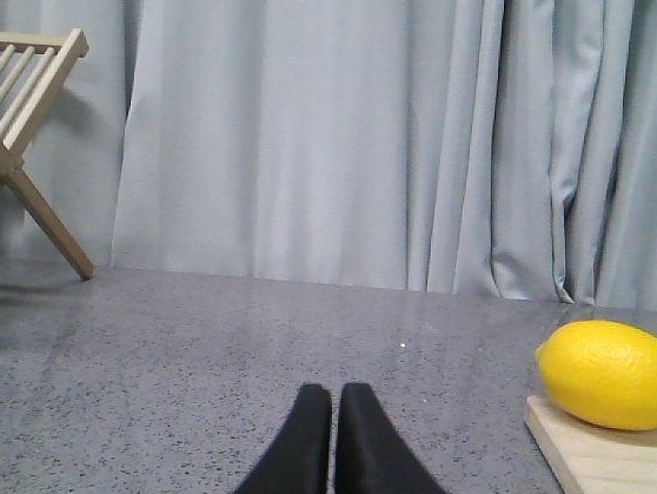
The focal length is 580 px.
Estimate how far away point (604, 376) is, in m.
0.34
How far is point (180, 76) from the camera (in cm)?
68.4
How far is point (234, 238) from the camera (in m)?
0.73
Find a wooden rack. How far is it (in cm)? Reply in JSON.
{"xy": [12, 131], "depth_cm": 53.5}
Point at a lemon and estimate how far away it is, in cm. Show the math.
Pixel: (617, 373)
Endpoints: (610, 429), (625, 323)
Apparent span = sqrt((625 - 610)**2 + (429 - 323)**2) = 107 px
Real span ~ 6.4 cm
Depth = focal length * real span / apparent span = 580 * 6.4 / 107 = 34.7 cm
